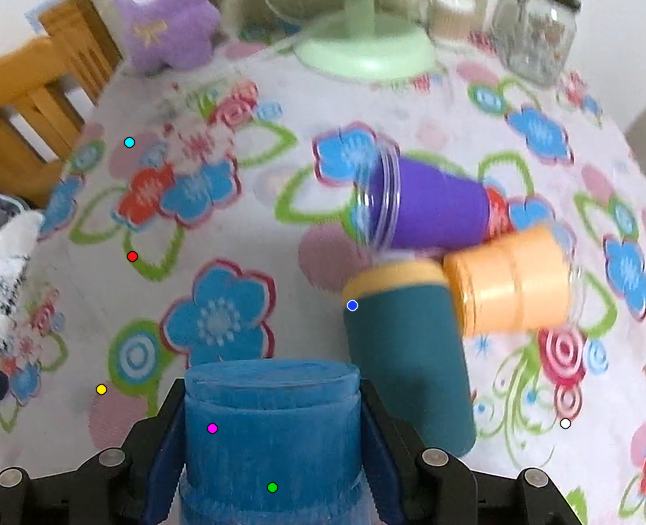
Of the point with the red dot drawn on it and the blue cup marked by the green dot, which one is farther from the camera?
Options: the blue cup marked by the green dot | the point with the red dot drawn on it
the point with the red dot drawn on it
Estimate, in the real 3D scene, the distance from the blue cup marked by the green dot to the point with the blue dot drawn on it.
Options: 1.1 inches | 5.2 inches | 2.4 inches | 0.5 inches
5.2 inches
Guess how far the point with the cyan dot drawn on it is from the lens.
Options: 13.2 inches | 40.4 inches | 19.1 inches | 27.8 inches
13.2 inches
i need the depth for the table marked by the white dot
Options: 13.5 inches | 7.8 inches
7.8 inches
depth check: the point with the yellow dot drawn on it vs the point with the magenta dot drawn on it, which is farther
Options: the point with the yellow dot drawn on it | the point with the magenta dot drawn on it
the point with the yellow dot drawn on it
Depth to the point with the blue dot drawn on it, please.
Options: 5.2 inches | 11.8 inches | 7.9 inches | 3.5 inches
7.9 inches
